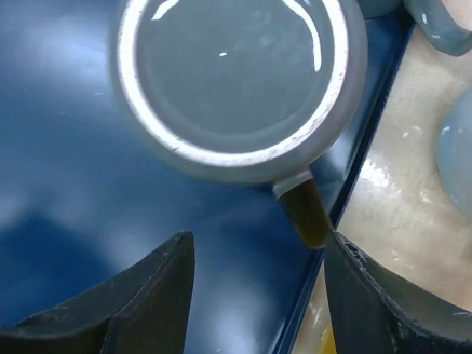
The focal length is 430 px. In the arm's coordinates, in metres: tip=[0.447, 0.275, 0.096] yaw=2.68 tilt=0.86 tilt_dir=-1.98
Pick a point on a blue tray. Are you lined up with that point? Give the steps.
Blue tray: at (41, 196)
Spot straight below the gripper: (268, 222)
Offset right in the picture ≈ -0.122 m
Offset up in the picture ≈ 0.012 m
Picture right, in the arm's axes = (cos(yaw), sin(yaw)) = (cos(2.68), sin(2.68)) = (-0.895, 0.445)
Picture up, in the arm's axes = (-sin(yaw), cos(yaw)) = (-0.445, -0.895)
Move = offset right × picture right + offset up × picture up = -0.122 × (-0.895, 0.445) + 0.012 × (-0.445, -0.895) = (0.104, -0.065) m
Target = tip + move = (0.447, 0.275) + (0.104, -0.065) = (0.551, 0.210) m
Length of the move = √(0.104² + (-0.065)²) = 0.123 m
Lined up (within 0.02 m)? 0.123 ≥ 0.02, so no
